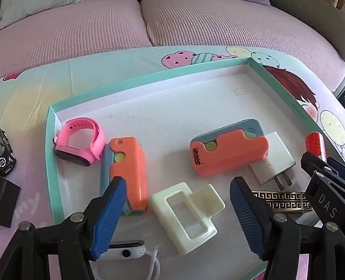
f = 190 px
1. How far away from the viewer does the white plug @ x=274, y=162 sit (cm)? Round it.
16 cm
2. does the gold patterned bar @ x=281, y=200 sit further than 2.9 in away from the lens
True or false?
True
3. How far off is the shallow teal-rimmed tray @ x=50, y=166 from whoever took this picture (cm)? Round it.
15 cm
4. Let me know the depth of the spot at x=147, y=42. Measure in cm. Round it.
39 cm
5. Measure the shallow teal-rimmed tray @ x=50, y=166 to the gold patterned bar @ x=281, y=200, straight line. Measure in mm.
215 mm
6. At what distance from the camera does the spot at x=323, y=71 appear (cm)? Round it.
49 cm
